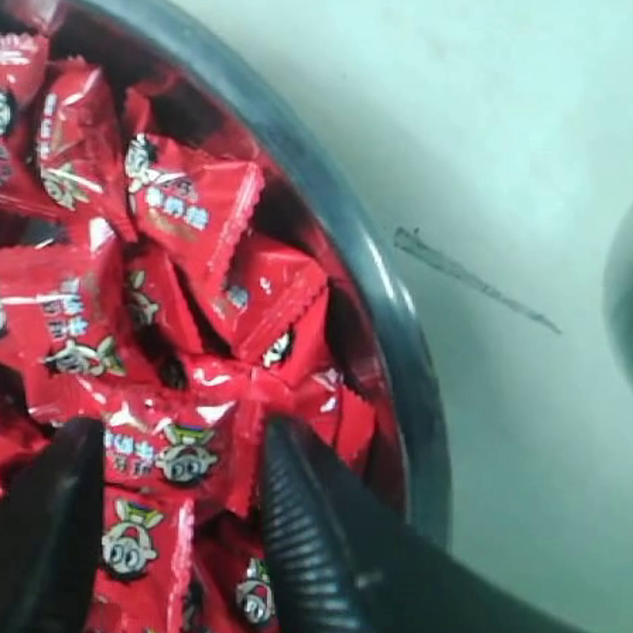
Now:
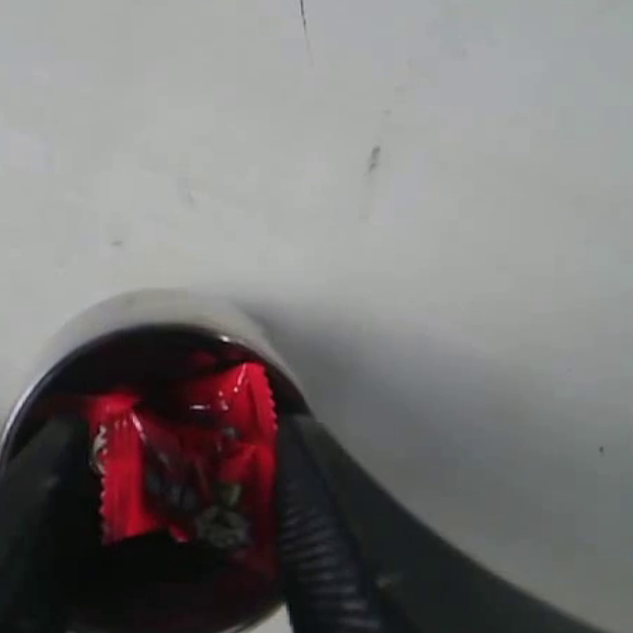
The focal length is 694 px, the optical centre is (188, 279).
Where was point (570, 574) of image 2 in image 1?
out of view
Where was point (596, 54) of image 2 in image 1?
out of view
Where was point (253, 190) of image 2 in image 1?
out of view
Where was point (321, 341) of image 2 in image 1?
out of view
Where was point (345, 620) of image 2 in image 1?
on the gripper
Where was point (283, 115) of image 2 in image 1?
out of view
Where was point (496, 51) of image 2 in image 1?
out of view
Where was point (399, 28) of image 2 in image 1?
out of view
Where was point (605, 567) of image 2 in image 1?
out of view
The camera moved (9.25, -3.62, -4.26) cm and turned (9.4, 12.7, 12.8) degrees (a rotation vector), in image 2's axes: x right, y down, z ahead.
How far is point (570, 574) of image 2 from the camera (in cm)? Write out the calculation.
In image 1: out of view, so can't triangulate
Depth ≈ 22.3 cm
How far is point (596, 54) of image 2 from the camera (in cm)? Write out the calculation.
In image 1: out of view, so can't triangulate
Depth ≈ 21.7 cm
